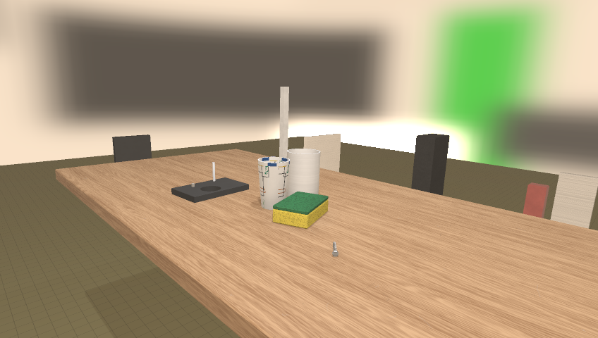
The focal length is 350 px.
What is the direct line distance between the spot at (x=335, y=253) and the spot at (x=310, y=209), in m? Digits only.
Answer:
0.115
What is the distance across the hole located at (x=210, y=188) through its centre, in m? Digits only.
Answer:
0.043
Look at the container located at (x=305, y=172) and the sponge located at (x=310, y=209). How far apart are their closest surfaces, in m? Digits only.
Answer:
0.040
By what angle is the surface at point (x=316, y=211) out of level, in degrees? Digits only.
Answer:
89
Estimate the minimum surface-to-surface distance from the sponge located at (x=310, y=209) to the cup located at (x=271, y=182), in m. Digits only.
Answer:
0.014
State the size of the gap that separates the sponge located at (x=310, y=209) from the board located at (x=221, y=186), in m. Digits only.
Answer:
0.155
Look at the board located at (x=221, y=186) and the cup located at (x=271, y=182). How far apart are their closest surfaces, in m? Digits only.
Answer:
0.097
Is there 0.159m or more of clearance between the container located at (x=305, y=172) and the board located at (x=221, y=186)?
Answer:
no
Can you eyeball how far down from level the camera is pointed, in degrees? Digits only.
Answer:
12
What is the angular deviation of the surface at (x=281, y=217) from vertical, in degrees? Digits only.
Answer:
0
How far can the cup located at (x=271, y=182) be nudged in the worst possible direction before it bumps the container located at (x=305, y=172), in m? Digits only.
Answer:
0.030
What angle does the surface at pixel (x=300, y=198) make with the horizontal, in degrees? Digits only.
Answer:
0
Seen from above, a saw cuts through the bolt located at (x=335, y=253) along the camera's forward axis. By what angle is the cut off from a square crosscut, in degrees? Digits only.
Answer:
87
